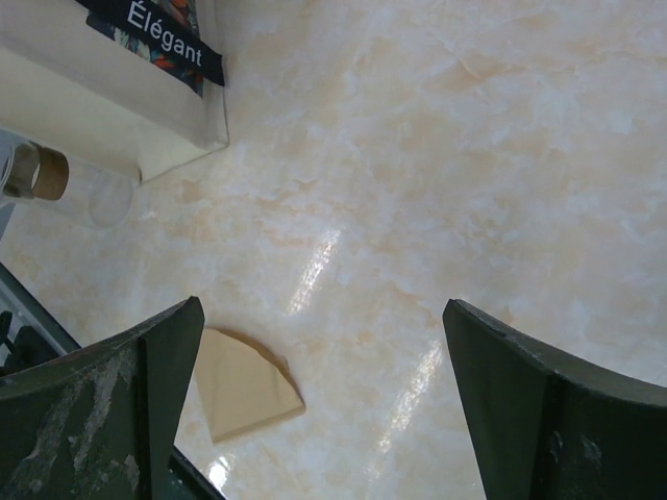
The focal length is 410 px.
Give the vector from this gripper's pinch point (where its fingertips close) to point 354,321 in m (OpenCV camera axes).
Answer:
(0.023, 0.040, 0.211)

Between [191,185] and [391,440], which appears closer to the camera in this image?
[391,440]

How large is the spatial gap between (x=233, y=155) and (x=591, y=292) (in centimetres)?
35.7

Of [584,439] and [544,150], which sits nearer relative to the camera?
[584,439]

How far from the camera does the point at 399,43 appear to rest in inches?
14.83

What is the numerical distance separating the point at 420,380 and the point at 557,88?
0.832 feet

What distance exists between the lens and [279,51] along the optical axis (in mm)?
436

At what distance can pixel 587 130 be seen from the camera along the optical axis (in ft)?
0.987

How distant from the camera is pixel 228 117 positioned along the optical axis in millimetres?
455

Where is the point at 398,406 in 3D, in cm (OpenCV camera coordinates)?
(5.3, 12.5, 33.3)

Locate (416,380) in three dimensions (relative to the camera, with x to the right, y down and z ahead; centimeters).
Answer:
(6.7, 10.3, 33.0)

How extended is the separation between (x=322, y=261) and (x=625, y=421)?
0.325 m

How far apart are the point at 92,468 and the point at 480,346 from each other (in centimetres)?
9.8

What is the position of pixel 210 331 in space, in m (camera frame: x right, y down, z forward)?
(-0.123, 0.078, 0.408)

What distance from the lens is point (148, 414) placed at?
0.104m

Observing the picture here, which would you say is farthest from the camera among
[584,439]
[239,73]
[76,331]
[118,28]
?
[76,331]

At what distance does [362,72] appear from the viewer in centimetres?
38.9

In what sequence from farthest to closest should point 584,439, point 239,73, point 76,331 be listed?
1. point 76,331
2. point 239,73
3. point 584,439

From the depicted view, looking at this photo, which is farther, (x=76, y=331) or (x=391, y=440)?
(x=76, y=331)

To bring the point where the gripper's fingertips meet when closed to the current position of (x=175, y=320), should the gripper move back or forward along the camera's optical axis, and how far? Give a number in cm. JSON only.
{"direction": "back", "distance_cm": 2.6}

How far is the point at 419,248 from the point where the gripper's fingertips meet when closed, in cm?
21.0

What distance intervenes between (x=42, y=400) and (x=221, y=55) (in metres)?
0.469

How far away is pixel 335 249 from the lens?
0.377 metres

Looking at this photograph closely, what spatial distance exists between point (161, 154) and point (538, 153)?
395 millimetres

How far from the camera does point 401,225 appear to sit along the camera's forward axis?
1.158 feet

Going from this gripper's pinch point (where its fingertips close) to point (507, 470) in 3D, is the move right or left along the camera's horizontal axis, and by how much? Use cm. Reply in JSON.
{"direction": "right", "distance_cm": 4.6}

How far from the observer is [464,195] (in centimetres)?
33.4
